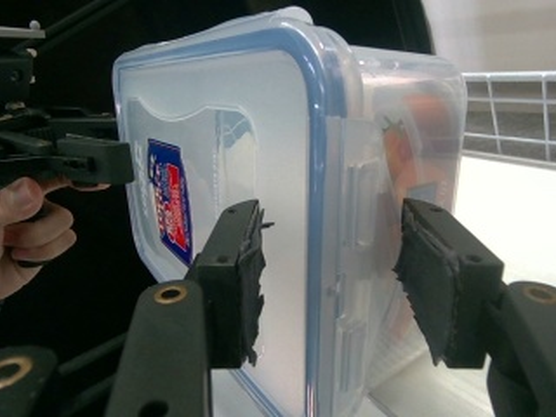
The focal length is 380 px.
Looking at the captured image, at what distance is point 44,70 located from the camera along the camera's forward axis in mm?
1032

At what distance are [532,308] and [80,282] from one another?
1.362 metres

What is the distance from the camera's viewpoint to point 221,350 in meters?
0.078

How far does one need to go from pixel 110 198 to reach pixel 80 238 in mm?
150

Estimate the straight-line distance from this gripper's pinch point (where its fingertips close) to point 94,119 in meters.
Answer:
0.228

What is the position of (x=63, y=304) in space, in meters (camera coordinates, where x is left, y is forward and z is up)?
(0.669, 1.213, -0.302)

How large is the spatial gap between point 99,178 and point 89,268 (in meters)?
1.151

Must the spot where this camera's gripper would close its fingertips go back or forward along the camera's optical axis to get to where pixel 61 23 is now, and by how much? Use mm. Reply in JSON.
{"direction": "forward", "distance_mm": 872}

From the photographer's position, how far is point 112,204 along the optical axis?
4.057 feet

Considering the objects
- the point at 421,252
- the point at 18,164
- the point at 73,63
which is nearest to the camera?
the point at 421,252

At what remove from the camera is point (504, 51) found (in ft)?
4.872

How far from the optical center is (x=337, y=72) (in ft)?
0.272

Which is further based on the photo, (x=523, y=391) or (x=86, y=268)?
(x=86, y=268)

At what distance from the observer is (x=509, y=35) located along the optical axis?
1427 millimetres

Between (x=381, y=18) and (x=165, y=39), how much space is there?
0.702 m

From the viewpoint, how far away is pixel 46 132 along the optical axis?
26.2 cm

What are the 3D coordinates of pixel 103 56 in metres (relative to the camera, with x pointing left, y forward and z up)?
(0.495, 1.096, 0.433)

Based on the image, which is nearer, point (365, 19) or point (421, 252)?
point (421, 252)

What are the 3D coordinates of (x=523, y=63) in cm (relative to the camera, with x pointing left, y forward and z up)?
(-99.4, 146.2, 58.7)

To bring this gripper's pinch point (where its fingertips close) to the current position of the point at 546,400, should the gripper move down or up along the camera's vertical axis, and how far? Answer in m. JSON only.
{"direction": "down", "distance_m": 0.021}

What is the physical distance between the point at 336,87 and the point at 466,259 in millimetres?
45

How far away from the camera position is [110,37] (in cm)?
108.8

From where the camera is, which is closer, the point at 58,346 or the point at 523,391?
the point at 523,391

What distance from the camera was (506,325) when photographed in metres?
0.064

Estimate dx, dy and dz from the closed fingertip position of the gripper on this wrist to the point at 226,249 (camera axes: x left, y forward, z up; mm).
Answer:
(26, -31, -2)

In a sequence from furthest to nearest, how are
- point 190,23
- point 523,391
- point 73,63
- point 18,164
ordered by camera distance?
1. point 190,23
2. point 73,63
3. point 18,164
4. point 523,391
